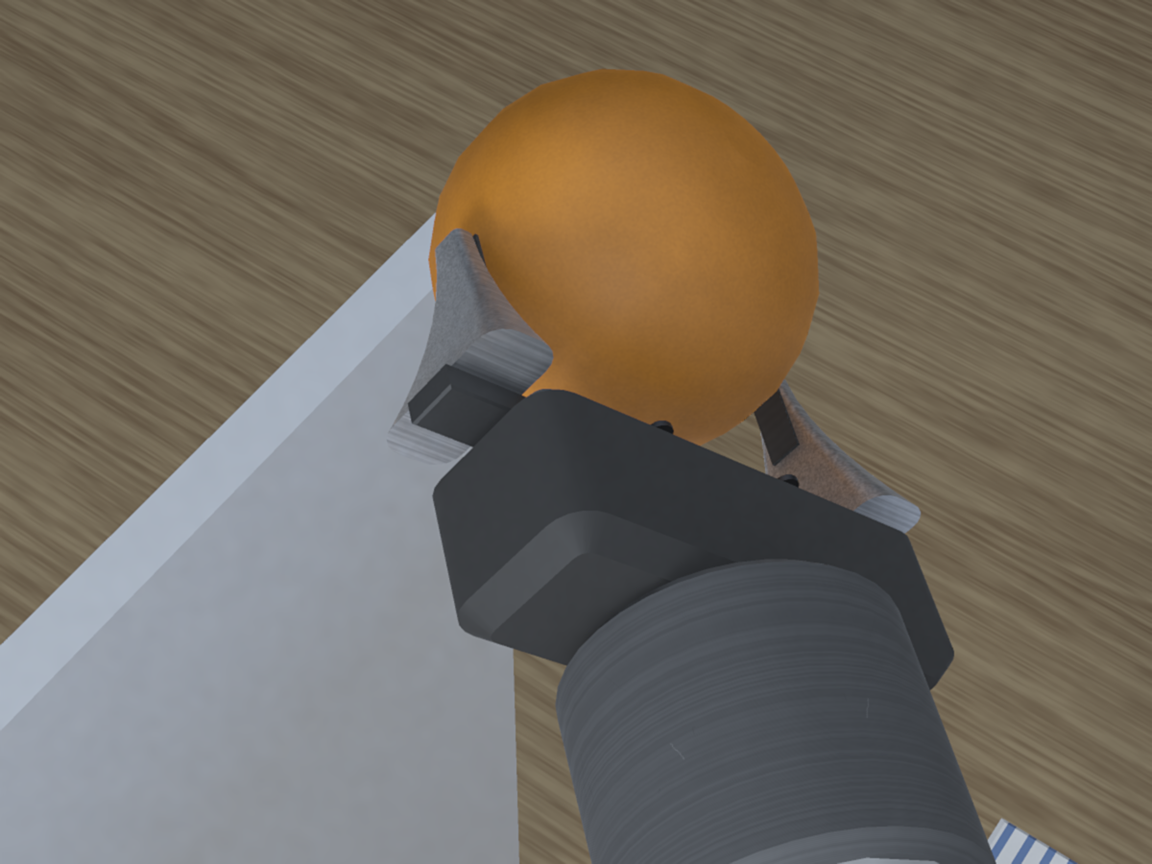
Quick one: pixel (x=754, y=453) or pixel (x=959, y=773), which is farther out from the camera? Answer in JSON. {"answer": "pixel (x=754, y=453)"}
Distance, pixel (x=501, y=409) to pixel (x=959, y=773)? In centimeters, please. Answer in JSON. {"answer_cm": 10.1}
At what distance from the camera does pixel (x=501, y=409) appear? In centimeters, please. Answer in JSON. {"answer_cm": 36.2}
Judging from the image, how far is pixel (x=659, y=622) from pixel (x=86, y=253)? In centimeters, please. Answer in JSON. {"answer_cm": 146.1}
